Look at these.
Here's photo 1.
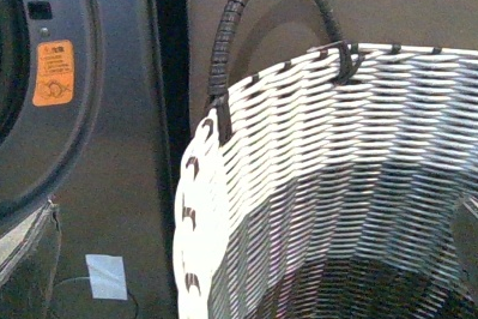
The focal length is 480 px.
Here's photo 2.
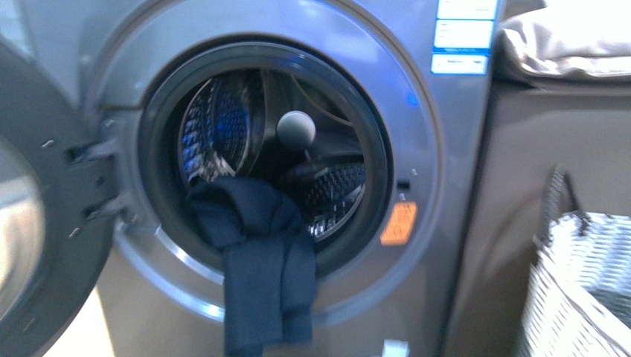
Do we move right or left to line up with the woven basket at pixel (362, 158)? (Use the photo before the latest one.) Confirmed: right.
